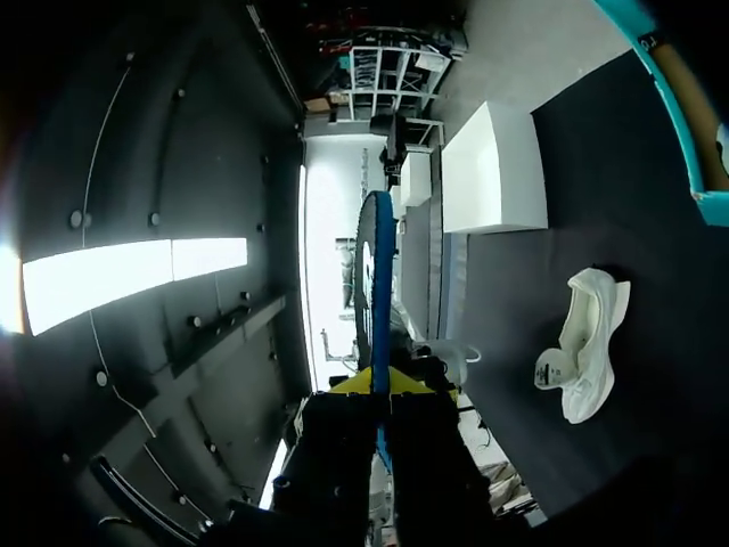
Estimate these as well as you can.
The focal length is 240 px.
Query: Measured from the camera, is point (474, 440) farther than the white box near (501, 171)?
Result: yep
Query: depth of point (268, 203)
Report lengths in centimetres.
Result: That's 453.9 centimetres.
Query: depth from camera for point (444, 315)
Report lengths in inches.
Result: I'd estimate 49.6 inches.
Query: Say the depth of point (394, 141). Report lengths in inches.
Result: 121.3 inches, roughly.
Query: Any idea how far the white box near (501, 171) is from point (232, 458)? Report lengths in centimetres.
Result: Around 444.0 centimetres.
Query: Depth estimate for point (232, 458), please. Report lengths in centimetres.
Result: It's 240.7 centimetres away.
